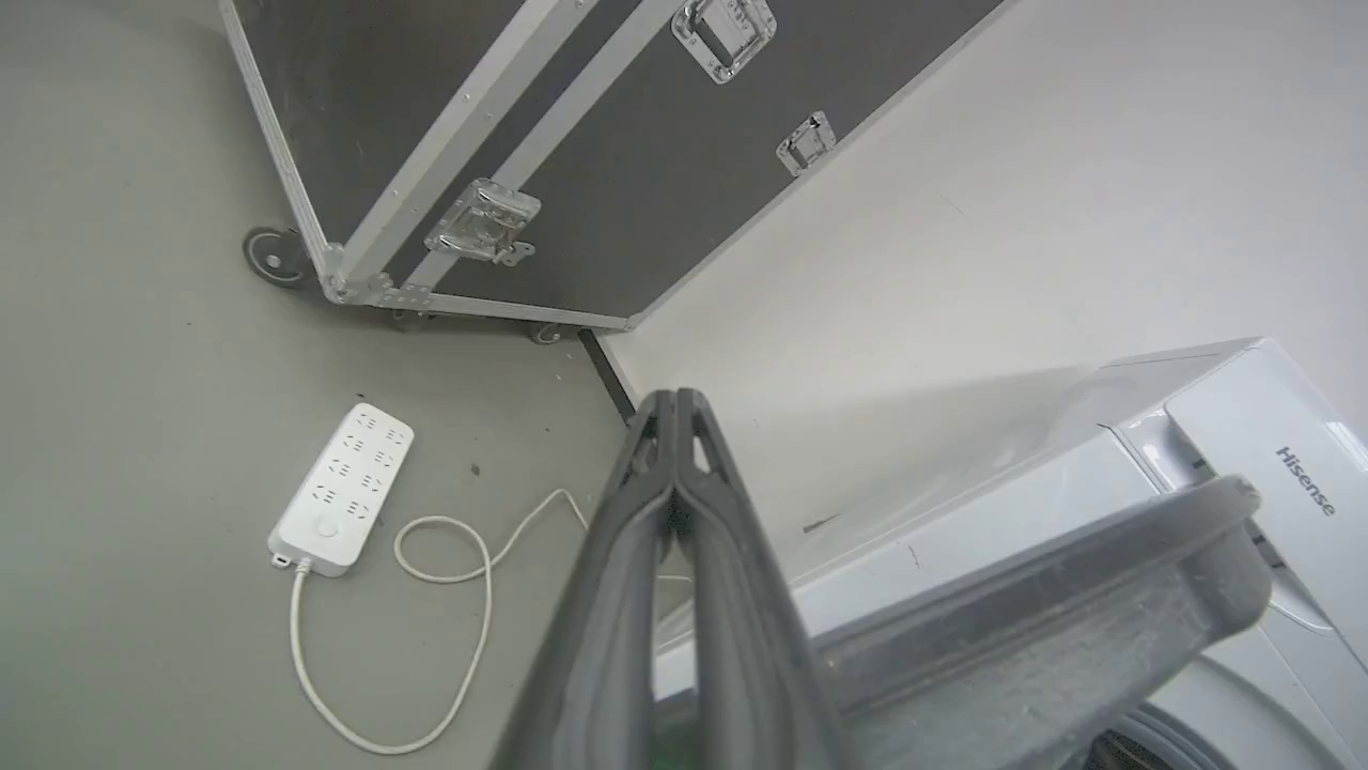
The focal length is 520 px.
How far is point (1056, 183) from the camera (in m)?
0.929
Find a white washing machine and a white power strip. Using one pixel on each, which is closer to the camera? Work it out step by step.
White washing machine: pixel (933, 530), depth ≈ 49.1 cm
White power strip: pixel (321, 533), depth ≈ 60.2 cm
Comparison: 49.1 < 60.2
Answer: white washing machine
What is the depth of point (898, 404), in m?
1.026
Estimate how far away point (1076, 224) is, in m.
0.907
